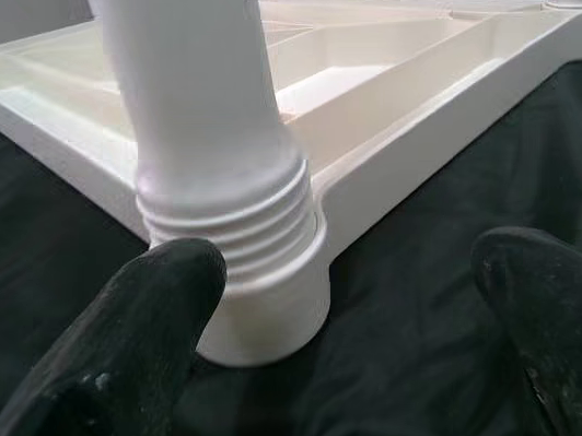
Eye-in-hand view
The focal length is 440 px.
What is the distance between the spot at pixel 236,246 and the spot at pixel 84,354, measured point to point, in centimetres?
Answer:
4.4 cm
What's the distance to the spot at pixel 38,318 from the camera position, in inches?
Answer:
5.9 in
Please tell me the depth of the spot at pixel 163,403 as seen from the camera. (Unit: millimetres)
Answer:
70 mm
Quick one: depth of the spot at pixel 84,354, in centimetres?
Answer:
6.0 cm
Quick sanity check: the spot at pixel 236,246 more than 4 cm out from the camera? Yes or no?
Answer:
yes
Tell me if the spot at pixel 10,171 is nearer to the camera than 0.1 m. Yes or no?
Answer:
no
